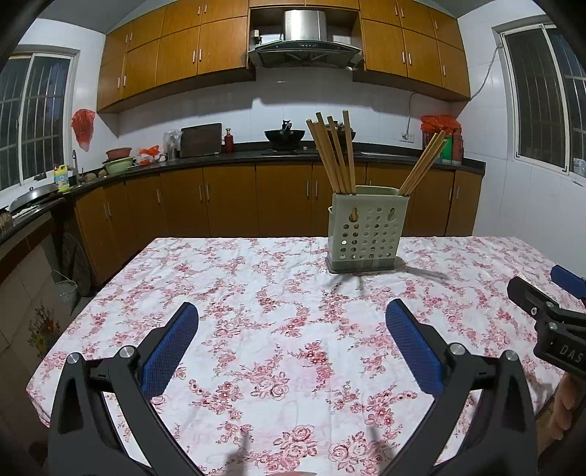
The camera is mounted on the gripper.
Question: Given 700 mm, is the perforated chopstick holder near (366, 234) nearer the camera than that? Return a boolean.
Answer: True

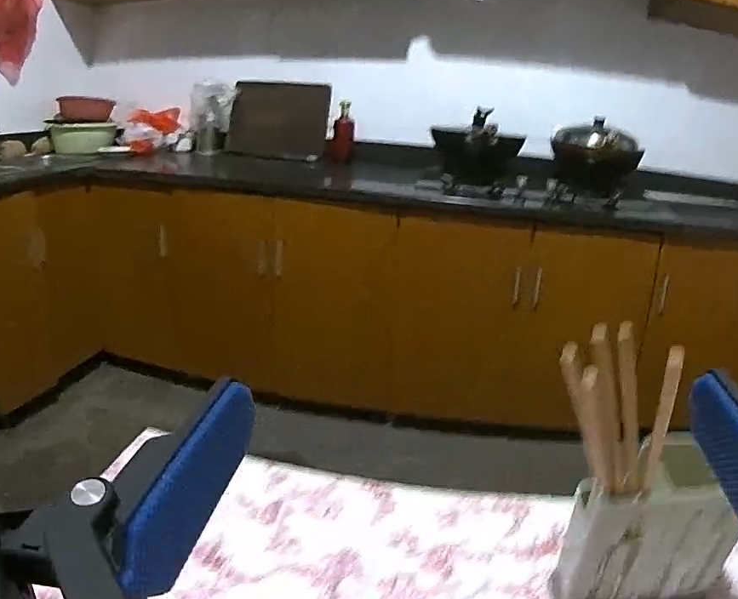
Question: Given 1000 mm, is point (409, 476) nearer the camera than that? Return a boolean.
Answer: False

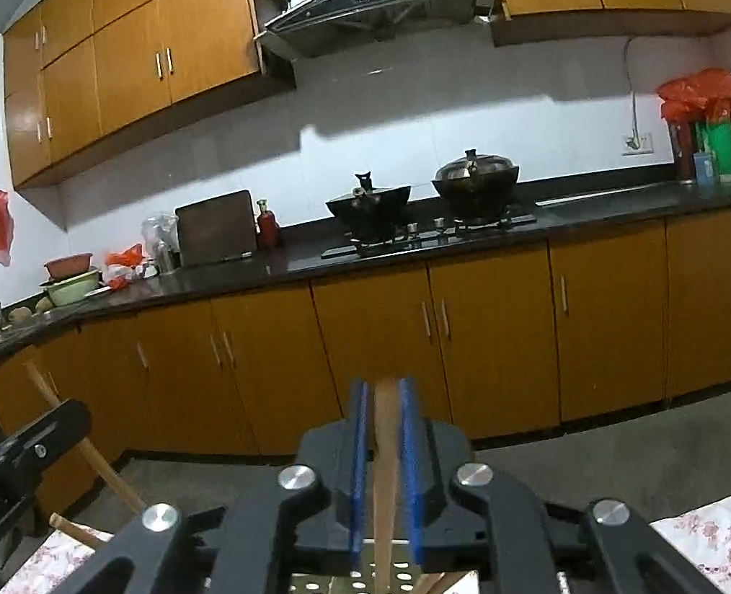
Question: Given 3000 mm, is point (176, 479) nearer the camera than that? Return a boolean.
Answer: True

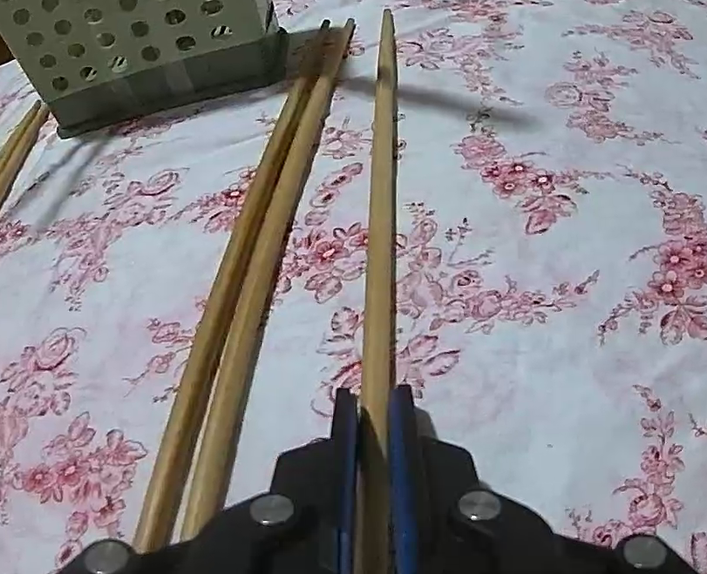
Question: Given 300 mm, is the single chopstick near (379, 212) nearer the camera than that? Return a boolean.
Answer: True

